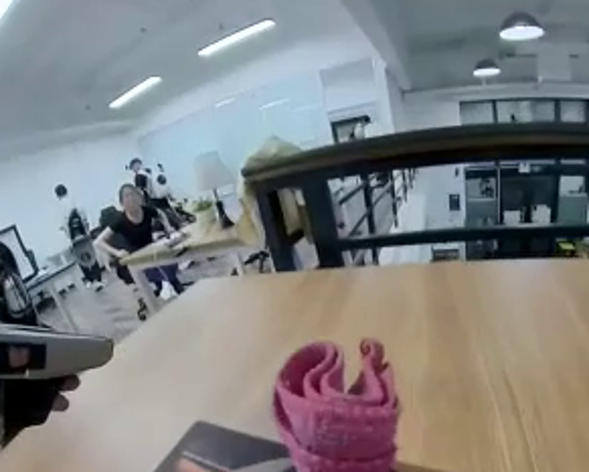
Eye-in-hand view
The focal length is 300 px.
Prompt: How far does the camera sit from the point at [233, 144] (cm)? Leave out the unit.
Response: 541.0

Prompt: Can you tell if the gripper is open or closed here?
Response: No, there isn't enough of the gripper in view to tell whether it's open or closed.

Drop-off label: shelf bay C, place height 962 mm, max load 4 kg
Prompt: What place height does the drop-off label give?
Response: The label gives a place height of 962 mm.

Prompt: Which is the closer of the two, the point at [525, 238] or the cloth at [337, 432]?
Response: cloth at [337, 432]

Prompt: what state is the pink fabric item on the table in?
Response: rolled up, standing on end

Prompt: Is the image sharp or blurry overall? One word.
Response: Blurry

